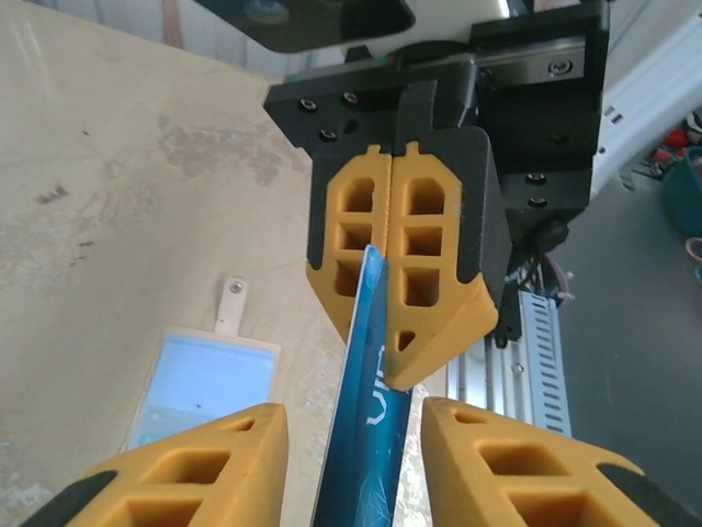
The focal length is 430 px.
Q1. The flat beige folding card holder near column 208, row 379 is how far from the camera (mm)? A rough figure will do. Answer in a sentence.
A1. The depth is 363 millimeters.

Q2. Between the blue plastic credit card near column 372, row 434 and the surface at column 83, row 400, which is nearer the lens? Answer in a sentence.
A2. The blue plastic credit card near column 372, row 434 is closer.

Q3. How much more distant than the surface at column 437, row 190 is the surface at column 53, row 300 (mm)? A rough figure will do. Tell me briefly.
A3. 259 millimeters more distance.

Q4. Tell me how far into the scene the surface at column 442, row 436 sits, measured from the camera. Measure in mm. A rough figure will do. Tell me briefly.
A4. Maybe 73 millimeters.

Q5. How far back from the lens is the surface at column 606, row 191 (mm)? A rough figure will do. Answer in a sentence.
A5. It's about 661 millimeters away.

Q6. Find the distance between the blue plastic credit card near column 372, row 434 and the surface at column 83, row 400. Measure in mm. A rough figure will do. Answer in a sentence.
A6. I get 319 millimeters.

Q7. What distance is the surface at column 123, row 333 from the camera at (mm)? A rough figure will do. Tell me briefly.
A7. Roughly 373 millimeters.

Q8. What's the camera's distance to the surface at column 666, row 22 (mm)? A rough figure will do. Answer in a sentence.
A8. The surface at column 666, row 22 sits about 343 millimeters away.

